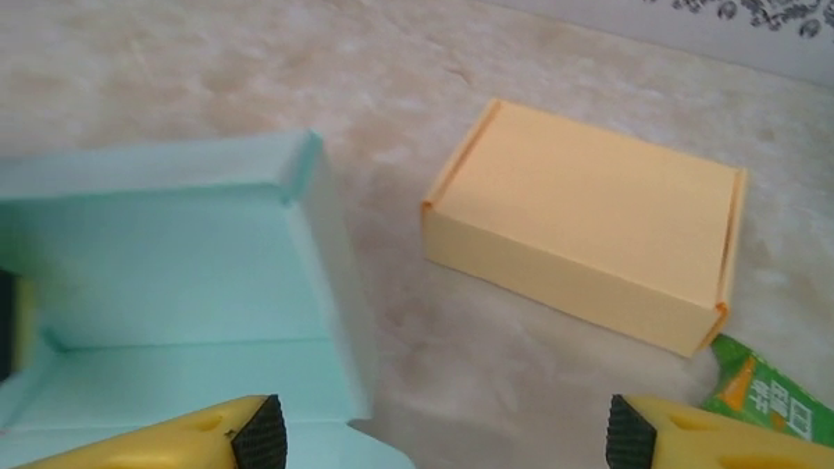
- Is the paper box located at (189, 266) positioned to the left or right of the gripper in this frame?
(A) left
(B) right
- A
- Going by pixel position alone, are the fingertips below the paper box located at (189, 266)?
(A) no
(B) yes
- B
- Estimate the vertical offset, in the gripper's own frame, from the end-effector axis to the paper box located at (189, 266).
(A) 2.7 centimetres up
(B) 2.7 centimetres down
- B
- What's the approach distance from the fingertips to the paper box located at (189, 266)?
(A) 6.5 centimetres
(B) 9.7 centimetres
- B
